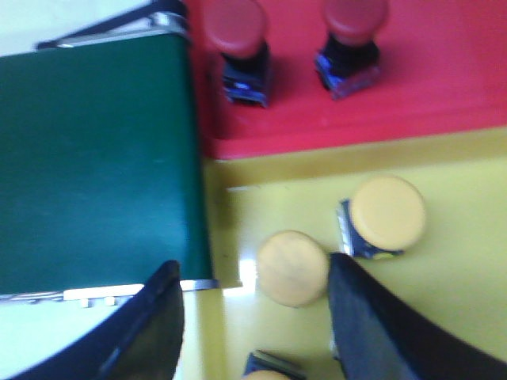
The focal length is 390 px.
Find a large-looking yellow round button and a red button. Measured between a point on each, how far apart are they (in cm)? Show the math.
Large-looking yellow round button: pixel (388, 214), depth ≈ 20.0 cm
Red button: pixel (234, 23), depth ≈ 23.2 cm
Gap in the image plane ≈ 13.6 cm
Depth gap = 23.2 - 20.0 = 3.2 cm
Total distance = √(gap in the image plane² + depth gap²) = √(13.6² + 3.2²) = 14.0 cm
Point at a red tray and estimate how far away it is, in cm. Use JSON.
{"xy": [442, 83], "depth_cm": 29.5}
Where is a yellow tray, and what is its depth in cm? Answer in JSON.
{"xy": [451, 277], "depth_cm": 26.3}
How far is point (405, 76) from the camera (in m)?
0.298
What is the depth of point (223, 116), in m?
0.299
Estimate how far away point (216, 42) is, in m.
0.232
